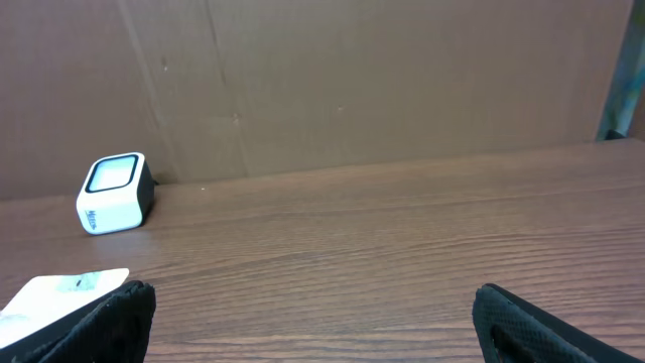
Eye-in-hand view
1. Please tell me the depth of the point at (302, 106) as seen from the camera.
In camera coordinates, the point at (302, 106) has a depth of 60.1 cm.
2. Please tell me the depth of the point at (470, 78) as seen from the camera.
In camera coordinates, the point at (470, 78) has a depth of 58.1 cm.
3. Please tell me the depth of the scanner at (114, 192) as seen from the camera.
In camera coordinates, the scanner at (114, 192) has a depth of 50.4 cm.
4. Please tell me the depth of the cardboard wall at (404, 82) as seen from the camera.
In camera coordinates, the cardboard wall at (404, 82) has a depth of 58.4 cm.
